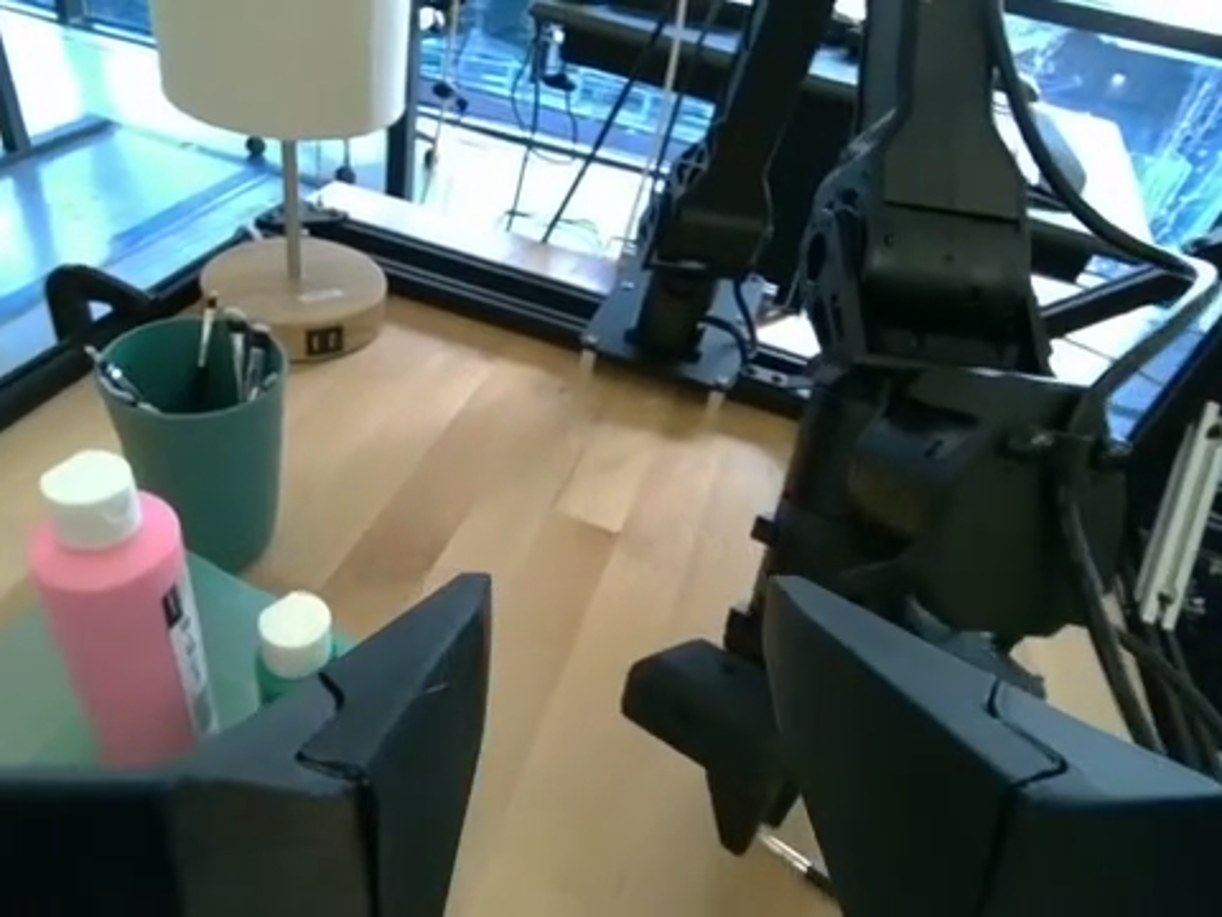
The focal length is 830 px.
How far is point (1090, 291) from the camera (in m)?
0.54
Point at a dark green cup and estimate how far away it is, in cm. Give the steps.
Location: (199, 436)
Opposite edges: (122, 440), (282, 449)
Size in pixels = √((282 − 122)² + (449 − 440)²) = 160 px
True size ≈ 7.4 cm
Depth = focal length × true size ÷ size in pixels = 830 × 7.4 ÷ 160 = 38.4 cm
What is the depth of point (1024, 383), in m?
0.23
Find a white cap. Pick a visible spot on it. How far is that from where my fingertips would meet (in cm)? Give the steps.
Where the fingertips would meet: pixel (626, 611), depth ≈ 11.0 cm
White cap: pixel (87, 487), depth ≈ 26.7 cm
Ahead = object depth − fingertip depth = 26.7 − 11.0 = 15.7 cm
Right of the fingertips ≈ -16.1 cm
Down from the fingertips ≈ -1.2 cm
Distance = √(ahead² + right² + down²) = √(15.7² + (-16.1)² + (-1.2)²) = 22.5 cm
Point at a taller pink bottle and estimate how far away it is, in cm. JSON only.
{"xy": [103, 548], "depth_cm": 27.7}
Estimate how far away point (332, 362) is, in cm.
62.2
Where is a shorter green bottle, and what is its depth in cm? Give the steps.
Location: (301, 645)
Opposite edges: (256, 662), (330, 617)
Size in pixels = √((330 − 256)² + (662 − 617)²) = 87 px
True size ≈ 3.3 cm
Depth = focal length × true size ÷ size in pixels = 830 × 3.3 ÷ 87 = 31.5 cm
